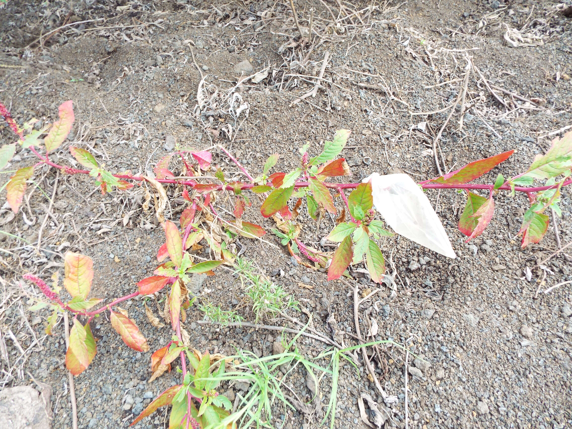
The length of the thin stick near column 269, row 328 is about 0.208 metres.
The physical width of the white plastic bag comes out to 0.059 metres.
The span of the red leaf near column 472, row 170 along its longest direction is 0.110 metres.
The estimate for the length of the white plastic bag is 0.149 metres.
